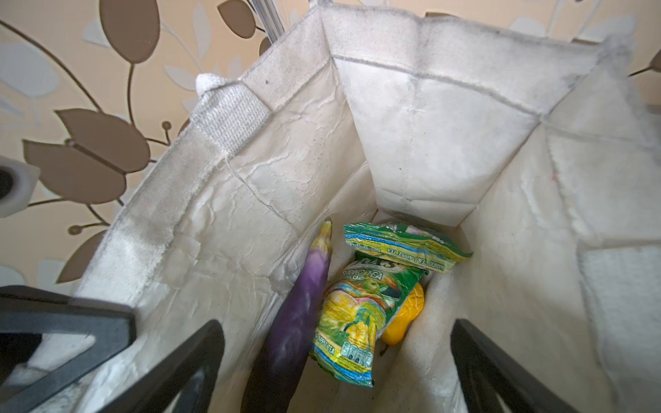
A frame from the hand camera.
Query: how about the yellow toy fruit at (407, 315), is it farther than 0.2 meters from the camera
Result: Yes
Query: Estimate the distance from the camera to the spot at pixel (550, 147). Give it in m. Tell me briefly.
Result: Close to 0.108 meters.
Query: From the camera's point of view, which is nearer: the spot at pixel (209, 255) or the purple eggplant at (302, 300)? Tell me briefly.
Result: The spot at pixel (209, 255), it seems.
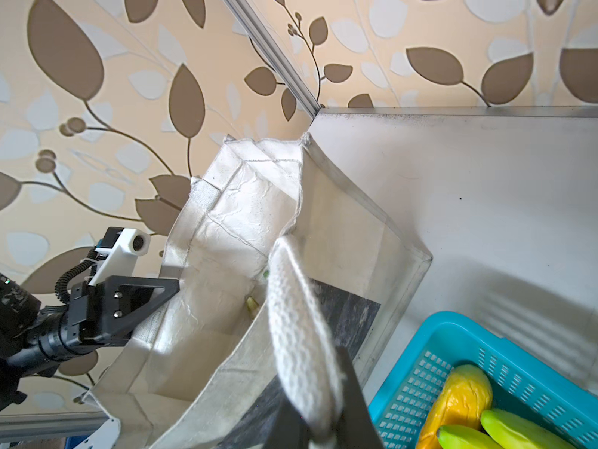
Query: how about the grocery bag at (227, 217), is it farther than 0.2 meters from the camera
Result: Yes
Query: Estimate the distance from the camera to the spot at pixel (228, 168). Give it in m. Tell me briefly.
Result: Close to 0.318 meters.
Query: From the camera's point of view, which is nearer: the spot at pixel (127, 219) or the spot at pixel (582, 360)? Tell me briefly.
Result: The spot at pixel (582, 360), it seems.
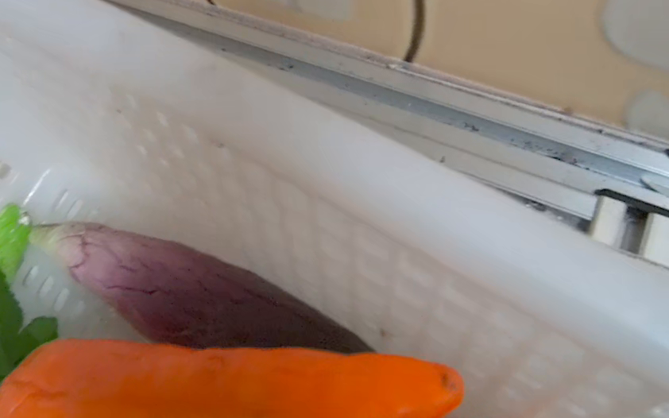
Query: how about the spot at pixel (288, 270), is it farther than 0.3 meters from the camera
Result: No
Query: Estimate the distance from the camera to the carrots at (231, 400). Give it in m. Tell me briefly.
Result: Close to 0.127 meters.
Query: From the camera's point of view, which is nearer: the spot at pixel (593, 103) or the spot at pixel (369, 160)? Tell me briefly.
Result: The spot at pixel (369, 160), it seems.
